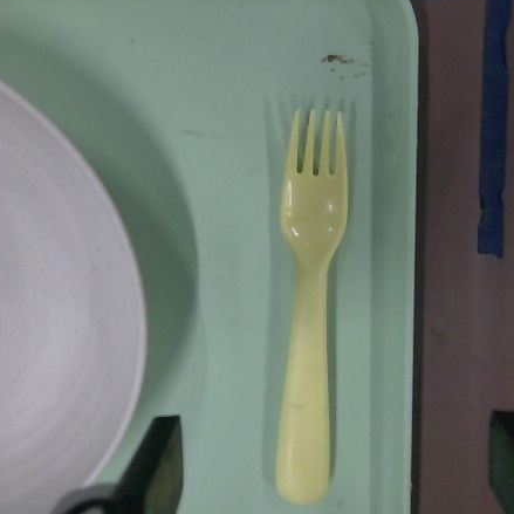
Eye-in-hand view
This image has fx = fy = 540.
Measure the sideways offset of the fork handle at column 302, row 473 from the jaws. (in millimeters) left by 8 millimeters
Measure the sideways offset of the off-white plate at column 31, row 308 from the jaws. (in millimeters) left by 114 millimeters
Looking at this wrist-camera photo, should the end effector go up or down to be pointed right at the off-white plate? up
To point directly at the fork handle, which way does the arm need to shift in the wrist camera view, upward or downward? down
How far should the end effector advance along its axis to be level with the off-white plate (millimeters)? roughly 53 millimeters
What depth does the camera see the fork handle at (millimeters)? roughly 222 millimeters
